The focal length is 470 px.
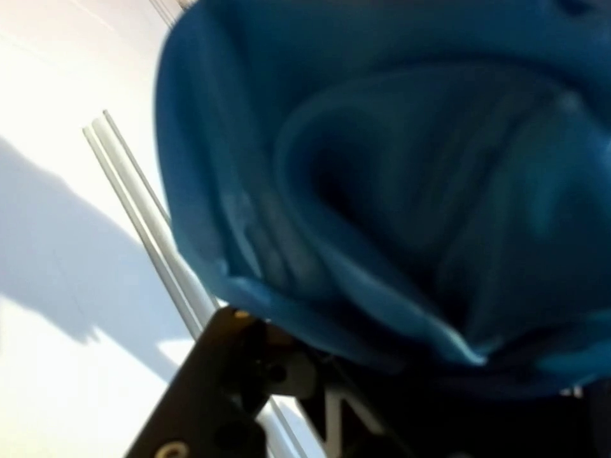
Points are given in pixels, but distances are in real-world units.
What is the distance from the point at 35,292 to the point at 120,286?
45mm

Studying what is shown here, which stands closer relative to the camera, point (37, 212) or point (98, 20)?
point (37, 212)

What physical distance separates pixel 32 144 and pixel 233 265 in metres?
0.23

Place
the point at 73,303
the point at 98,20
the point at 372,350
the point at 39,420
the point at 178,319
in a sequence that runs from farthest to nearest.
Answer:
the point at 98,20 → the point at 178,319 → the point at 73,303 → the point at 39,420 → the point at 372,350

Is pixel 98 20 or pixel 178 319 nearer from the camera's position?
pixel 178 319

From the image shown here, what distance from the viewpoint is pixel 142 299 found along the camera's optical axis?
24.4cm

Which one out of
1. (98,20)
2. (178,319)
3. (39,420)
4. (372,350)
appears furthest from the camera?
(98,20)

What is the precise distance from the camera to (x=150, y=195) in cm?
30.2

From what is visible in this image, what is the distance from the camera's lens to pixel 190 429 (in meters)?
0.09

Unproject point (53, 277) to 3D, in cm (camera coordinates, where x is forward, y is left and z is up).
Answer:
(21.0, 10.7, -2.1)

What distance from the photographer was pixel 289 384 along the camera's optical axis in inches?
4.56

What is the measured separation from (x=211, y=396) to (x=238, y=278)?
2.4 centimetres

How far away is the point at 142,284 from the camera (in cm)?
25.3

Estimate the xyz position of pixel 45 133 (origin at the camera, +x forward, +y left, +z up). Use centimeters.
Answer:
(28.7, 15.0, 5.5)

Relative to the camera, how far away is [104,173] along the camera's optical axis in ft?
1.01

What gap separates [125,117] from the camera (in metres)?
0.36

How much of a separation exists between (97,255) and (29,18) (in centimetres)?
23.4

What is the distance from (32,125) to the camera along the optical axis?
0.28 metres

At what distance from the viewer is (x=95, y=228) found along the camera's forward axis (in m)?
0.26

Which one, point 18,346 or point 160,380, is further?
point 160,380

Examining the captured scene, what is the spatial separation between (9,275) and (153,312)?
2.68 inches

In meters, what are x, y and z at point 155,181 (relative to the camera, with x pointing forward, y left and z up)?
(0.315, 0.097, 0.031)

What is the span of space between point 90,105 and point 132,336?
197 millimetres
